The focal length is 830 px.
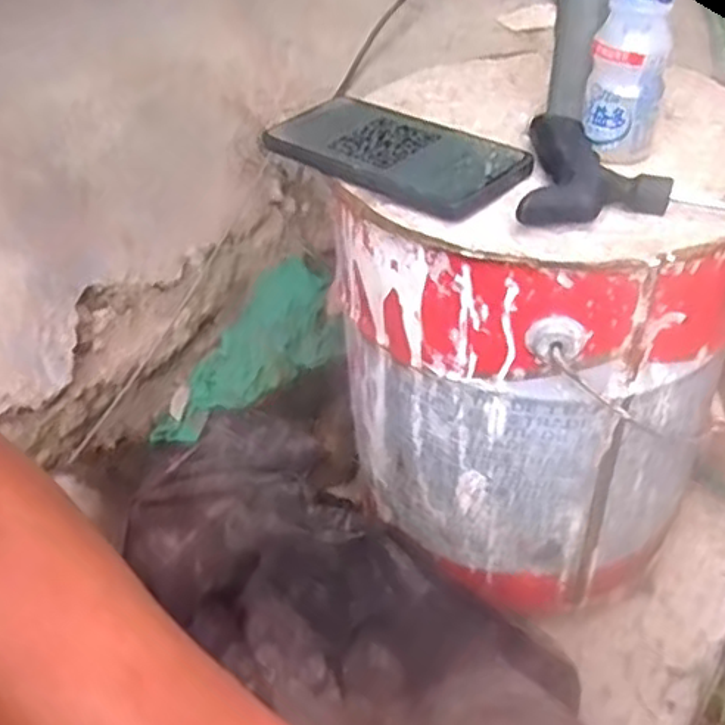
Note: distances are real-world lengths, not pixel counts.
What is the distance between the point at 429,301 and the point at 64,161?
0.570 m

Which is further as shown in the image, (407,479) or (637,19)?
(407,479)

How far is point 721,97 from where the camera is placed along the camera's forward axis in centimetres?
56.9

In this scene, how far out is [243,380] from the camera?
875mm

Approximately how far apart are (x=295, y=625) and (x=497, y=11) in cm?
89.2

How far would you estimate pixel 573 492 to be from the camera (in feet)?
1.804

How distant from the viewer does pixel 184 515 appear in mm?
728

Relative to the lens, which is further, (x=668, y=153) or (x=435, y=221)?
(x=668, y=153)

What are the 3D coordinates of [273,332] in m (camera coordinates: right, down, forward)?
(-0.098, -0.033, 0.918)

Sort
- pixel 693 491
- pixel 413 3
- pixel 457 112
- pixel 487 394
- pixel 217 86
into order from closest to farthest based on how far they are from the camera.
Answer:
pixel 487 394, pixel 457 112, pixel 693 491, pixel 217 86, pixel 413 3

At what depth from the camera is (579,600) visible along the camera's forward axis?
0.632 meters

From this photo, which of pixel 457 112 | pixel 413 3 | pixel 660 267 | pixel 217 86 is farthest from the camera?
pixel 413 3

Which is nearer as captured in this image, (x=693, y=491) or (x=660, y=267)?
(x=660, y=267)

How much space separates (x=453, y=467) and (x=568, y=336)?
14.5cm

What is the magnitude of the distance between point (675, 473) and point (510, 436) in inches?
5.49

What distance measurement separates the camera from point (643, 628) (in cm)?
65.3

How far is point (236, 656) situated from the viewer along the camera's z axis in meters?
0.607

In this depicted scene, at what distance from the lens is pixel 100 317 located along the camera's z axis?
843 mm

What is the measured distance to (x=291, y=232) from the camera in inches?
39.19

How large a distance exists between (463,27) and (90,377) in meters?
0.683

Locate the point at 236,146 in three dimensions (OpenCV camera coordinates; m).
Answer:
(-0.144, -0.247, 0.963)

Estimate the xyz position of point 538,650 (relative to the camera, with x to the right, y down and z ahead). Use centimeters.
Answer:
(13.2, 21.6, 61.8)

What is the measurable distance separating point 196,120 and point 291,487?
471 millimetres
